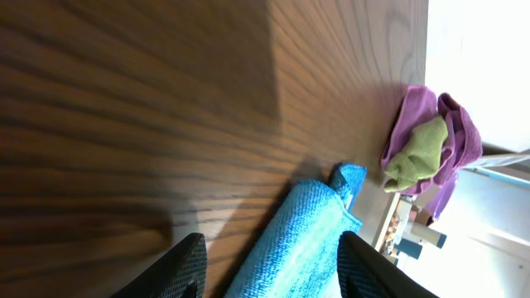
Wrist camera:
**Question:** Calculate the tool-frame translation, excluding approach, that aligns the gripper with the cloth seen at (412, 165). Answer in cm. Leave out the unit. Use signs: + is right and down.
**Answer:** 21.7, 12.5

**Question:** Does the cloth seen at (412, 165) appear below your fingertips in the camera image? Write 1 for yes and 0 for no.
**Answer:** 0

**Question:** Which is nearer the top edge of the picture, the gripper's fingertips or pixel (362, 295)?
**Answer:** the gripper's fingertips

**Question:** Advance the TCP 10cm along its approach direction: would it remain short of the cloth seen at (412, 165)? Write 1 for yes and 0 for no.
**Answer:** 1

